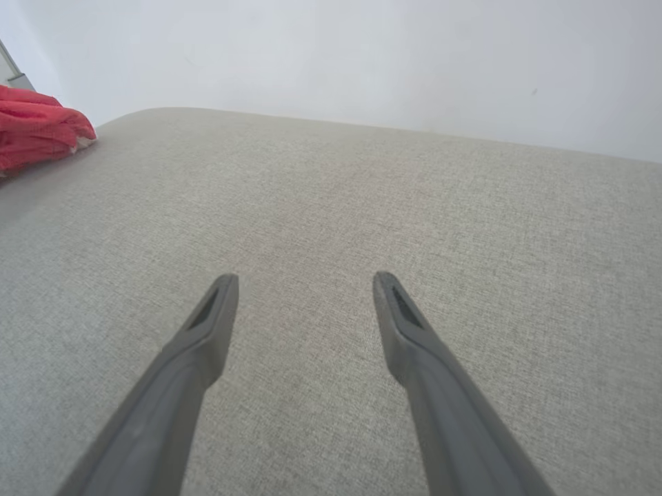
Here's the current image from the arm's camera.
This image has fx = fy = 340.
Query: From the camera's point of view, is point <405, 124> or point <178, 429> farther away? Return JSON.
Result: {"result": "point <405, 124>"}
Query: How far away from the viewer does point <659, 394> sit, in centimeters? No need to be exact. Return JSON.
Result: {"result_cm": 14}
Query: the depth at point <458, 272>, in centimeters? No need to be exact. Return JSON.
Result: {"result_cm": 19}
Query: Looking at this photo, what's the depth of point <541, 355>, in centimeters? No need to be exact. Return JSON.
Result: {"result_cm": 15}
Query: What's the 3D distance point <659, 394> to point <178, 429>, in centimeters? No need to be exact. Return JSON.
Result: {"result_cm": 18}
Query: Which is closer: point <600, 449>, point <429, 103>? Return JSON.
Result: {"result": "point <600, 449>"}
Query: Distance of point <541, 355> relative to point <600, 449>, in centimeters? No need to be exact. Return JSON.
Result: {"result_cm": 4}
